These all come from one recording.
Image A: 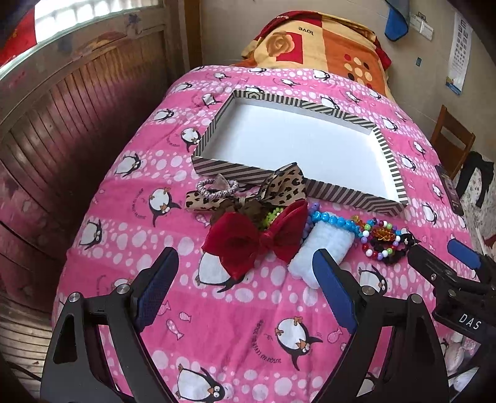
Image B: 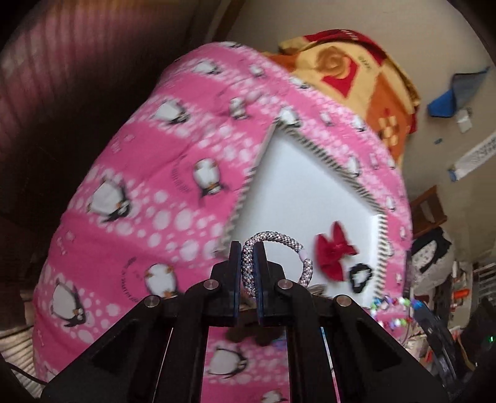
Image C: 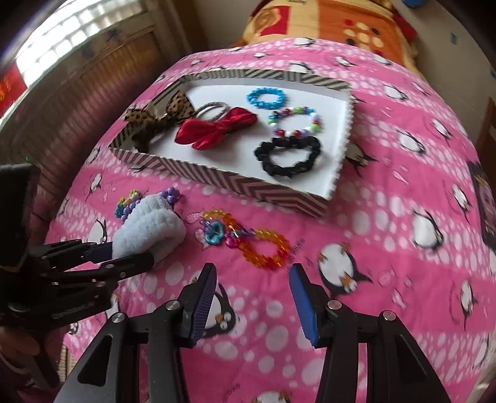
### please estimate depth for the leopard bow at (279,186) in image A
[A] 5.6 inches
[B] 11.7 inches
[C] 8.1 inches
C

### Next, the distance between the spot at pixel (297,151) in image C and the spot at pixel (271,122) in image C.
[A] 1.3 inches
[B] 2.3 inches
B

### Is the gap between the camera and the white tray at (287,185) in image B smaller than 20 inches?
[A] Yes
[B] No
A

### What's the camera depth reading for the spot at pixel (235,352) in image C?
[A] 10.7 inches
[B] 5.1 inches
B

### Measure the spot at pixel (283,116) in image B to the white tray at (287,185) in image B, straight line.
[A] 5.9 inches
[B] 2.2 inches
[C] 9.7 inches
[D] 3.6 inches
A

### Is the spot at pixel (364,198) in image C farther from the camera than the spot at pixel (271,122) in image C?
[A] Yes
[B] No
B

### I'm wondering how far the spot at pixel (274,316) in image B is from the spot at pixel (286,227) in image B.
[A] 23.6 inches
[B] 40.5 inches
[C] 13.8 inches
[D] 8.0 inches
D

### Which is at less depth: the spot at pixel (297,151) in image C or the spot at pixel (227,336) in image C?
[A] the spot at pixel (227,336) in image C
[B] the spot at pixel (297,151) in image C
A

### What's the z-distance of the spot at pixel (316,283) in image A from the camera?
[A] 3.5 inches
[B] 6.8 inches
B

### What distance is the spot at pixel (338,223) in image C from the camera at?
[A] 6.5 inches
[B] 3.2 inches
A

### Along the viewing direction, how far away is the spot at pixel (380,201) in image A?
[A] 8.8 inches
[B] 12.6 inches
A

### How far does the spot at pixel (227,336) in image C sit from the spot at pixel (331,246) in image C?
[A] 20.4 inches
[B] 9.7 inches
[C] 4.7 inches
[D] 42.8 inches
C

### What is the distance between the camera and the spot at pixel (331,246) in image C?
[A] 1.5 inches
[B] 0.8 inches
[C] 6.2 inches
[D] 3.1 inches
C

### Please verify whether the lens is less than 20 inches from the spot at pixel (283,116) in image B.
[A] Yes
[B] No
A

